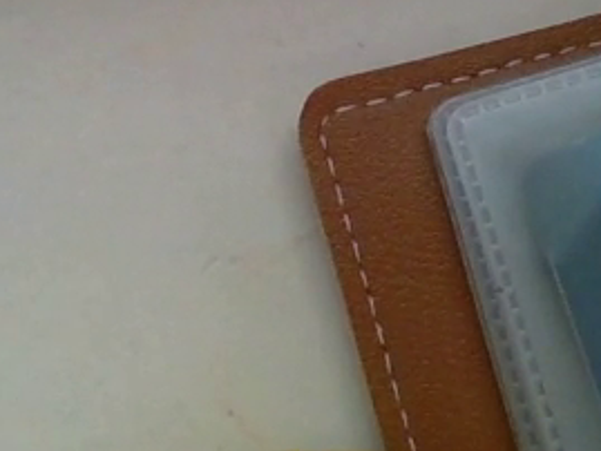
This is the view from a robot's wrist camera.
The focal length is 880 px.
Estimate the camera's range to the point at (264,282). 95 millimeters
Could you tell me how far apart the point at (159,90) and the point at (110,215) really are? 15 millimeters
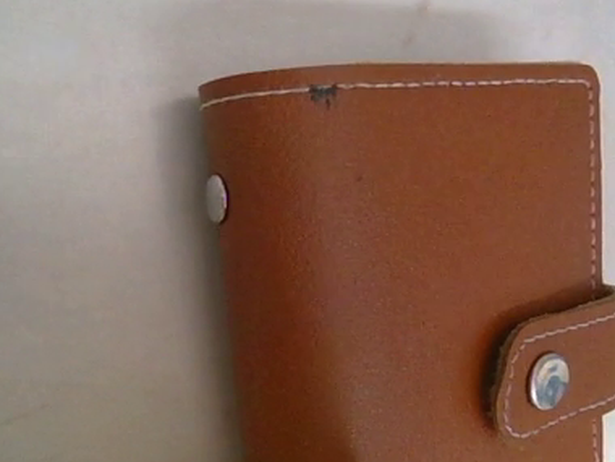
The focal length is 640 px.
Estimate the camera's range to the card holder at (411,312). 92 millimeters
Could you tell me how far apart the point at (81,78) and the card holder at (411,312) really are? 56 millimeters
